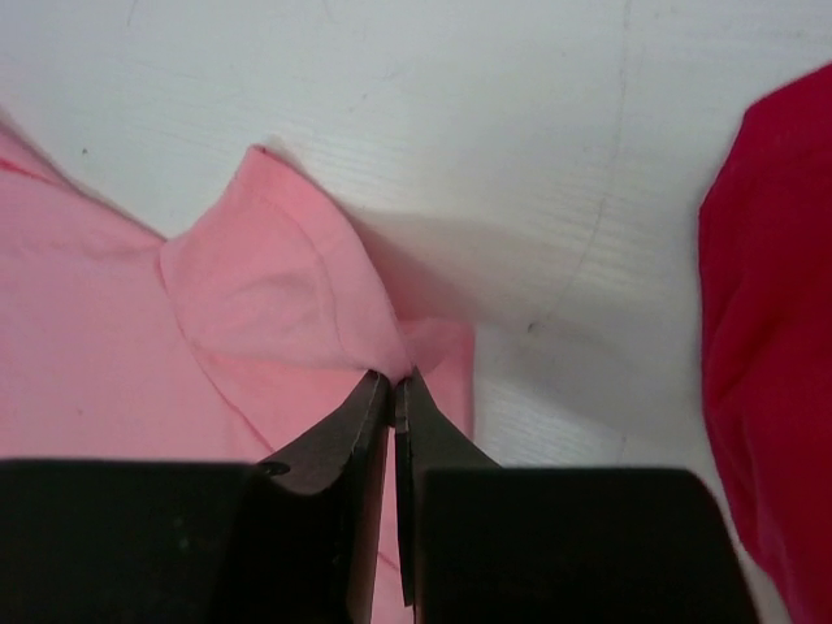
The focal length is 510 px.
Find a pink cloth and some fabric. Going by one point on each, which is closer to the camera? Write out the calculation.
Pink cloth: at (206, 343), depth ≈ 25.5 cm
Fabric: at (767, 208), depth ≈ 14.0 cm
Comparison: 14.0 < 25.5
Answer: fabric
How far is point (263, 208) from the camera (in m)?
0.228
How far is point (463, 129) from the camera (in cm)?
18.7
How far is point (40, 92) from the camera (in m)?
0.293
